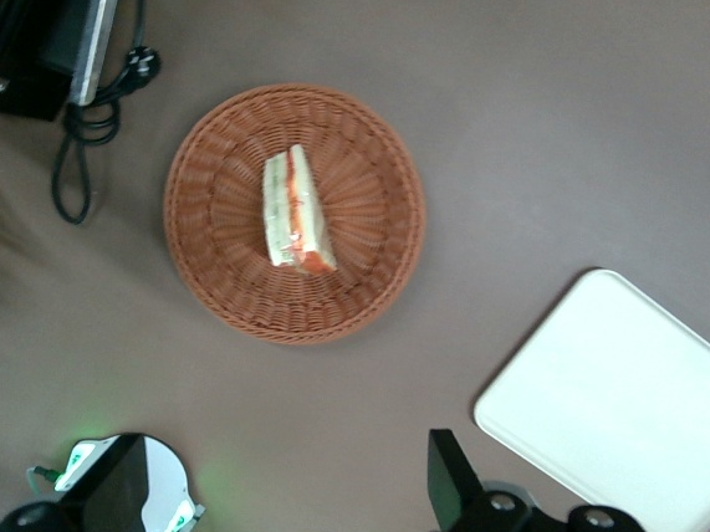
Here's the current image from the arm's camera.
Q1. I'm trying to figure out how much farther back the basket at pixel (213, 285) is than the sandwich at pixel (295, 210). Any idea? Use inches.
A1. The basket at pixel (213, 285) is farther by 3.1 inches.

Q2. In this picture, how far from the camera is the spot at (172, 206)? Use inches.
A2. Around 21.4 inches.

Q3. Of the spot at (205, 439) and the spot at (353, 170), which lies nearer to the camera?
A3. The spot at (353, 170) is closer.

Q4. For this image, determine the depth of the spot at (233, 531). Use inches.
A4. 27.0 inches or so.

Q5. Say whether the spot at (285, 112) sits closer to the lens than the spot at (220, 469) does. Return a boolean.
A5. True

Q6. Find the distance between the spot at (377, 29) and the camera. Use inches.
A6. 21.9 inches from the camera.

